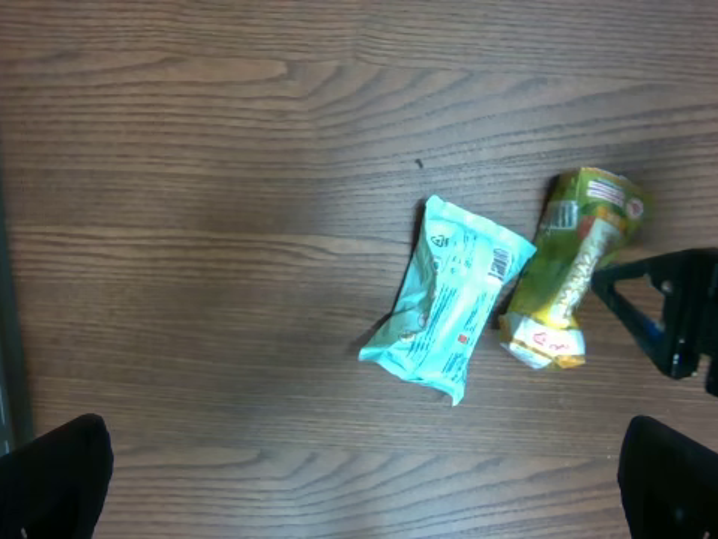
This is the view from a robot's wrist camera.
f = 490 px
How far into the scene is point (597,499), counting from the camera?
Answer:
371 mm
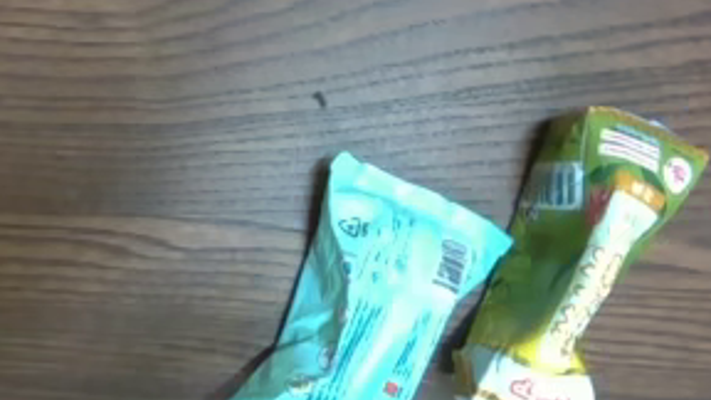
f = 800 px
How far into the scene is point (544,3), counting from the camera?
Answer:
380 mm
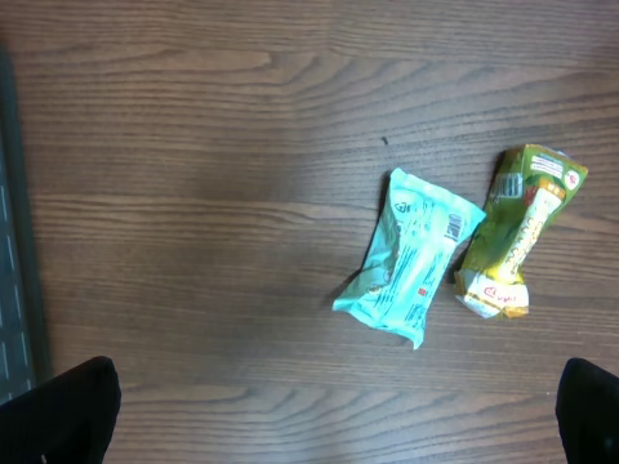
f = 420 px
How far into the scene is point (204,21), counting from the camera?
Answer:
346 mm
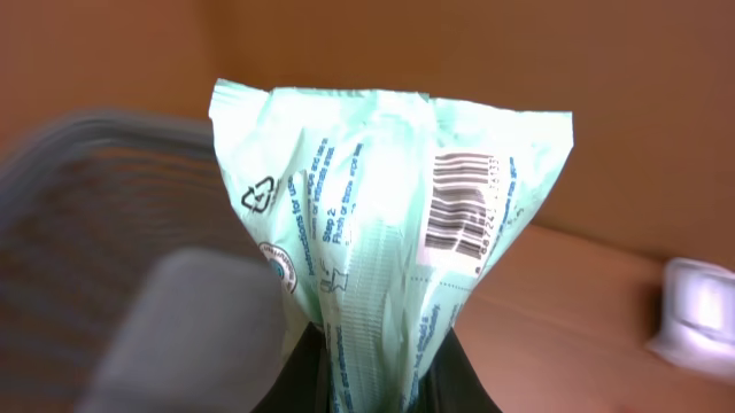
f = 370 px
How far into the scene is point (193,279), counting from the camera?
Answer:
546 mm
